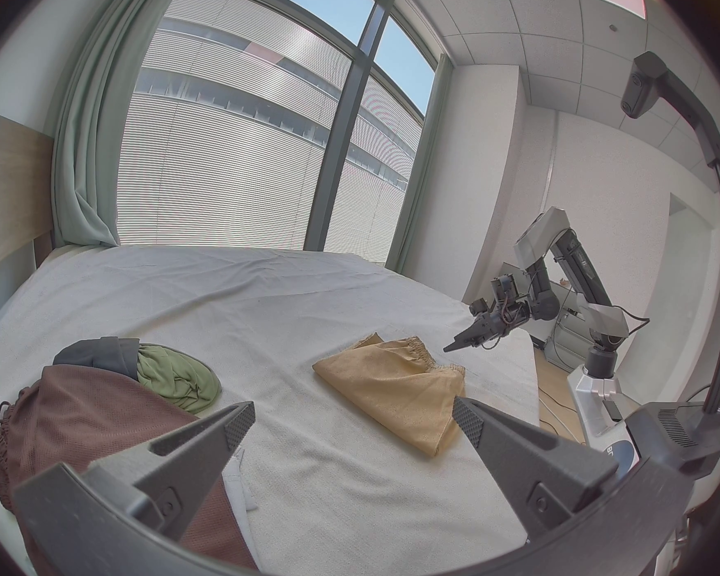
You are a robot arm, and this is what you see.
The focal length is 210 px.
Between the point at (335, 178) and the point at (270, 363), what's closest to the camera? -> The point at (270, 363) is nearer.
How far off is the point at (493, 129) from whoever took this picture? -> About 5.4 ft from the camera.
How far from the camera would you say the point at (333, 123) is? -> Approximately 4.5 ft.
Is the point at (495, 158) out past 13 ft from the camera? Return a boolean. -> False
I want to know how far the point at (538, 284) is from the camera. -> 1.2 ft or so.
